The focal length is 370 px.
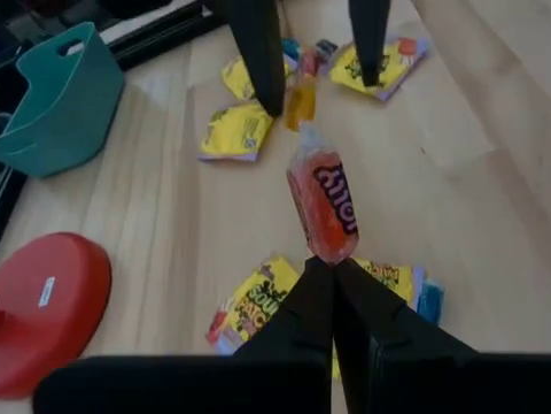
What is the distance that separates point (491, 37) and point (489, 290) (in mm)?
236

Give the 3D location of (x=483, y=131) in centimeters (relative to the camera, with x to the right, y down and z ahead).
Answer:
(15.6, -5.6, 27.1)

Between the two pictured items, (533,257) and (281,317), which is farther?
(533,257)

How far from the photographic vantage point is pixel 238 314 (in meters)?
0.255

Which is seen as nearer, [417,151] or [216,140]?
[417,151]

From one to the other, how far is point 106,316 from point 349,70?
312 mm

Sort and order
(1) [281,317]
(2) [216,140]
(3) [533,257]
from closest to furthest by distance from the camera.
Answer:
1. (1) [281,317]
2. (3) [533,257]
3. (2) [216,140]

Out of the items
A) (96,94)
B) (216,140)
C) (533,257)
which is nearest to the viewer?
(533,257)

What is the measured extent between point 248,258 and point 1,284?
0.245 metres

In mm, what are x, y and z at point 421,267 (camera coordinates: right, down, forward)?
(94, 39, 235)

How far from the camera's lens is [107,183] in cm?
42.9

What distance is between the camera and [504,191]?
0.240 m

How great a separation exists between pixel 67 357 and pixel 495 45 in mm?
442

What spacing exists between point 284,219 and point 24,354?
230 mm

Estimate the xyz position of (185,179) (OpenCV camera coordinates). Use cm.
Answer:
(-9.0, -2.7, 37.7)

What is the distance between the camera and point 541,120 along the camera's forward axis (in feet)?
0.845

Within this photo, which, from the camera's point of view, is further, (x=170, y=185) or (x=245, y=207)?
(x=170, y=185)

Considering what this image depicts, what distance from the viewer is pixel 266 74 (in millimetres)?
100

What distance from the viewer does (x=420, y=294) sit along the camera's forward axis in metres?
0.213

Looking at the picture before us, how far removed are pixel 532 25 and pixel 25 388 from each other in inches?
20.14

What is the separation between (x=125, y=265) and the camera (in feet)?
1.129

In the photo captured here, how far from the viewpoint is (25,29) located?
3.128m

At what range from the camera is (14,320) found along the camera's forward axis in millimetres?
319
